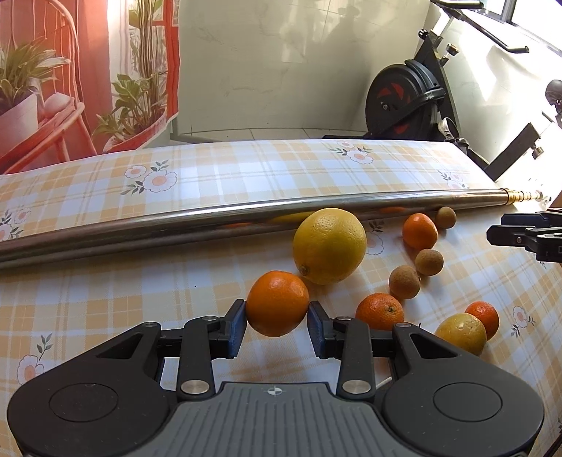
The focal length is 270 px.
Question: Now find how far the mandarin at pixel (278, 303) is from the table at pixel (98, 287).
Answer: 15 cm.

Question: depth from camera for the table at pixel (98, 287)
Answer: 18 cm.

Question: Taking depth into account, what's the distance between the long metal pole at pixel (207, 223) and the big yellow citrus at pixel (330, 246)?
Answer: 10 cm.

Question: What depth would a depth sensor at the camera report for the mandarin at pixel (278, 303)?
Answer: 13 cm.

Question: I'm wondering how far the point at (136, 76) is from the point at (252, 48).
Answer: 60 cm.

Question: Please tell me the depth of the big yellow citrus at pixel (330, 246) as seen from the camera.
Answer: 19 cm.

